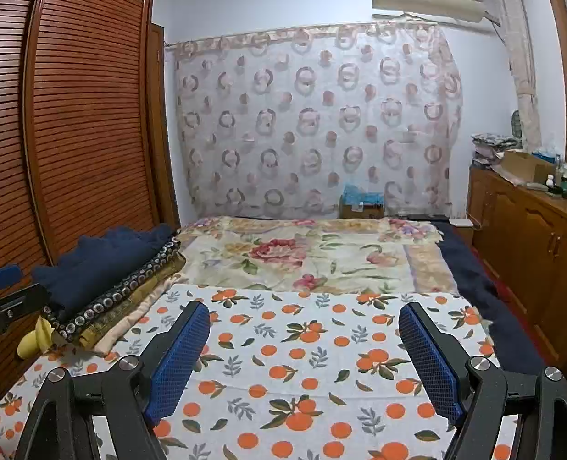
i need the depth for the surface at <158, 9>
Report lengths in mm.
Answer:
1728
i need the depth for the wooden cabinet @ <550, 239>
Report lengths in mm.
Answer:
875
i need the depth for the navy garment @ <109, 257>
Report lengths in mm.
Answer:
515
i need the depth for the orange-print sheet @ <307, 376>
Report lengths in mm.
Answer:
363
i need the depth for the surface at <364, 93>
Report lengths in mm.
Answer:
1848
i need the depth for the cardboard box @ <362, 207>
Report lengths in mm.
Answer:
1899
